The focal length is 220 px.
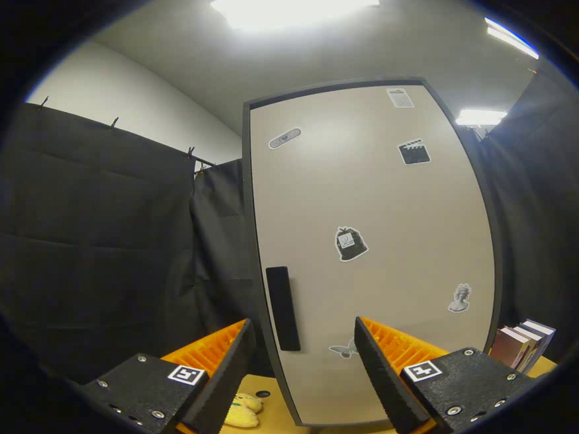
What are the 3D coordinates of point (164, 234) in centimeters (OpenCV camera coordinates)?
(-74.3, 10.6, 113.0)

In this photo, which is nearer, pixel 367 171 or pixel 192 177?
pixel 367 171

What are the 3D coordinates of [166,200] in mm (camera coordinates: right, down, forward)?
(-787, -134, 1226)

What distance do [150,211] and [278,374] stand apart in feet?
3.94

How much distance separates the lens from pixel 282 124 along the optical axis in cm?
34.7

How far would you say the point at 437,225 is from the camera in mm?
240

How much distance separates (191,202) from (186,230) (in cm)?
23.4

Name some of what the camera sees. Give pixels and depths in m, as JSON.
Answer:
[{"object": "black vertical handle", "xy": [282, 307], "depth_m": 0.263}, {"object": "tall beige cabinet", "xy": [367, 247], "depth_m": 0.265}]

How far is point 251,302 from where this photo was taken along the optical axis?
1.08 metres

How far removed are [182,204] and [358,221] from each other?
1333 mm

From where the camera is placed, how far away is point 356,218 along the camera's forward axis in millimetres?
277

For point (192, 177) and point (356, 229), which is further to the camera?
point (192, 177)

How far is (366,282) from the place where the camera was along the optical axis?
25.6 centimetres

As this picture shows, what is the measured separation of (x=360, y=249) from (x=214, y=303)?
1165mm

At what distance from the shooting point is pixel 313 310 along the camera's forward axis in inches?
10.51

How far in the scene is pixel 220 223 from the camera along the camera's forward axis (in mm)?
1259

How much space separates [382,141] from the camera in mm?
286

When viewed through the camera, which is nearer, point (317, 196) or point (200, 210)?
point (317, 196)
